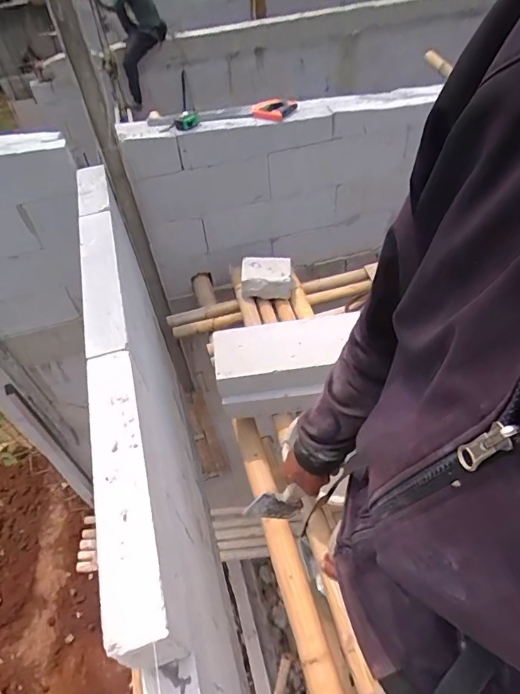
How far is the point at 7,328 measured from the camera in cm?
202.4

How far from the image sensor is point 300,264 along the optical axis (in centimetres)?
217.8

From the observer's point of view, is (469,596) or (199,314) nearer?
(469,596)

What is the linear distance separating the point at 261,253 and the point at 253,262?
25.8 centimetres

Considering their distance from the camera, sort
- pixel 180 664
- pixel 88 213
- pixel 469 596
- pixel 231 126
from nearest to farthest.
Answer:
pixel 469 596 → pixel 180 664 → pixel 88 213 → pixel 231 126

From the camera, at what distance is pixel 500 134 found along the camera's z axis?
21.7cm

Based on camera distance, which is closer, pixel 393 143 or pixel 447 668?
pixel 447 668

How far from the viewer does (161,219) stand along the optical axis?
5.955ft

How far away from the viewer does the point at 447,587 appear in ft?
0.83

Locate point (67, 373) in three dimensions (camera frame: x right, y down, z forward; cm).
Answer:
(-98.8, 13.7, 236.1)

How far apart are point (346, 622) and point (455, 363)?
1156 millimetres

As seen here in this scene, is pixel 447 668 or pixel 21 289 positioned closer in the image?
pixel 447 668

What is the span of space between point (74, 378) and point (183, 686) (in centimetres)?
184.7

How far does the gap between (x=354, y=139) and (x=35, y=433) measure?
2.14m

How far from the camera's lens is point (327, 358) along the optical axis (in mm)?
1410

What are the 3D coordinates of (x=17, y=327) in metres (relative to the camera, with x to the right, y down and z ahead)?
(-1.071, -0.086, 2.027)

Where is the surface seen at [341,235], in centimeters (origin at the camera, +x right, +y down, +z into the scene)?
(37.1, -50.7, 209.3)

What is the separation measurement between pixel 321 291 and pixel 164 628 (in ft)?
4.80

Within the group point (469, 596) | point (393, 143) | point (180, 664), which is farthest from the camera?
point (393, 143)

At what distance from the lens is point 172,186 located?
1.73 meters

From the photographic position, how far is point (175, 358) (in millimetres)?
2289

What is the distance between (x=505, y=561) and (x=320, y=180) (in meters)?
1.86

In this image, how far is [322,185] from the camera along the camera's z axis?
1.91 meters
